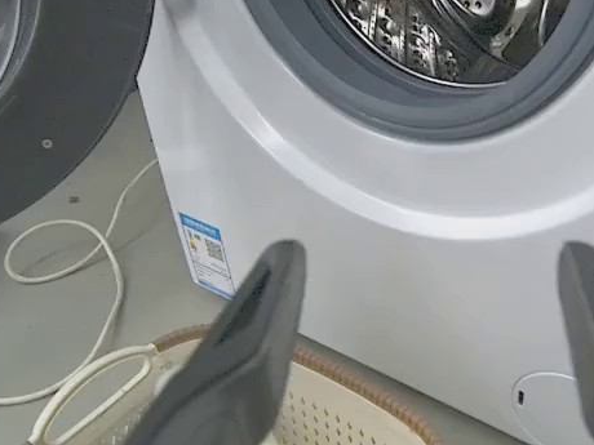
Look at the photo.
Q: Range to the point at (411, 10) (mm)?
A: 748
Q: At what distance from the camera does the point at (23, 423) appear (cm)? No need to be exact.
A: 73
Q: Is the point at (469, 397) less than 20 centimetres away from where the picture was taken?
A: no
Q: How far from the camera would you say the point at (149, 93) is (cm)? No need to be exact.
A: 68
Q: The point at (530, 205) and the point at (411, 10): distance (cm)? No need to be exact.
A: 39
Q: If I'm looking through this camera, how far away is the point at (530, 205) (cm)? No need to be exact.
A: 45
